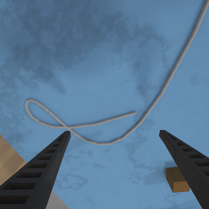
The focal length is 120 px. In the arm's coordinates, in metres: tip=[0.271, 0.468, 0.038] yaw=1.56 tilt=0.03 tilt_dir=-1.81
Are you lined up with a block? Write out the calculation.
Block: pixel (176, 180)
Going straight down, the gripper lands at: (113, 113)
Error right in the picture ~ 0.085 m
Error up in the picture ~ -0.088 m
Picture right, in the arm's axes = (cos(yaw), sin(yaw)) = (cos(1.56), sin(1.56)) = (0.011, 1.000)
Picture up, in the arm's axes = (-sin(yaw), cos(yaw)) = (-1.000, 0.011)
Move = error right * picture right + error up * picture up = 0.085 * (0.011, 1.000) + (-0.088) * (-1.000, 0.011) = (0.089, 0.084) m
Goal = tip + move = (0.271, 0.468) + (0.089, 0.084) = (0.360, 0.552) m
Distance to move = sqrt(0.089**2 + 0.084**2) = 0.122 m
Lined up (within 0.02 m)? 0.122 >= 0.02, so no
